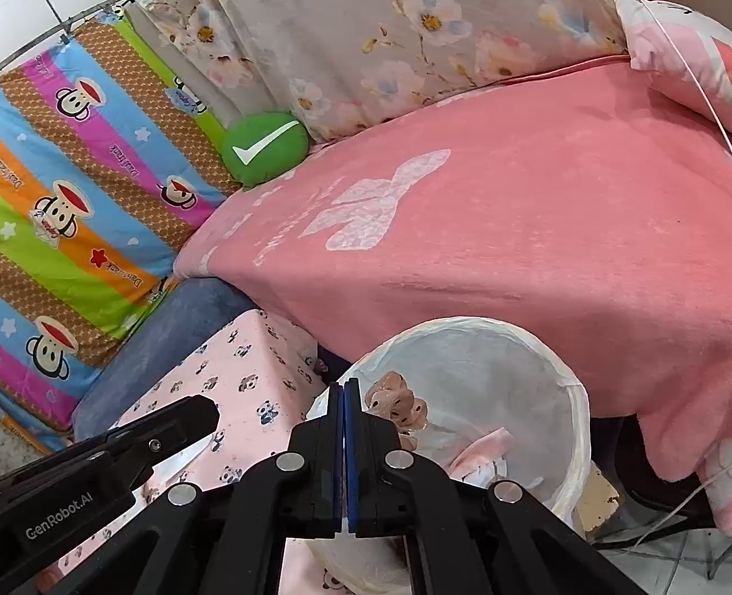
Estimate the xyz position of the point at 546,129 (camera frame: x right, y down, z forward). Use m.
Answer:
(0.277, -0.256, 0.428)

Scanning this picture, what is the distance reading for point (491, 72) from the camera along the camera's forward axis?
0.699 meters

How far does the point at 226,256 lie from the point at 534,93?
0.795 metres

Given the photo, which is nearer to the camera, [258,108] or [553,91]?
[553,91]

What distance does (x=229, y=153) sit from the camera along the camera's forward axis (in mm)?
1209

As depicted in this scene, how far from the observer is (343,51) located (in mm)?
828

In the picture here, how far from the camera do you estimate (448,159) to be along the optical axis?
52.4cm

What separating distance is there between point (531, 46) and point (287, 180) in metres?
0.818

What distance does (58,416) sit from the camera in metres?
0.777

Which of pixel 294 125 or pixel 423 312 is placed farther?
pixel 294 125

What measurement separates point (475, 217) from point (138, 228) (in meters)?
1.118

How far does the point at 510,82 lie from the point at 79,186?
1323 millimetres

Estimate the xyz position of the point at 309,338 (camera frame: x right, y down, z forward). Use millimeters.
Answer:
(-118, 87, 720)

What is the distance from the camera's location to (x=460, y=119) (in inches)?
25.19

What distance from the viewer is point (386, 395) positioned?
6.32 inches

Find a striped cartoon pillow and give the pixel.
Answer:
(36, 203)

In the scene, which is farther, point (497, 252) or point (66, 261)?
point (66, 261)

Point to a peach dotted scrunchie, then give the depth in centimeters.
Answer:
(396, 402), 16.2 centimeters

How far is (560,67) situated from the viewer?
0.575 m
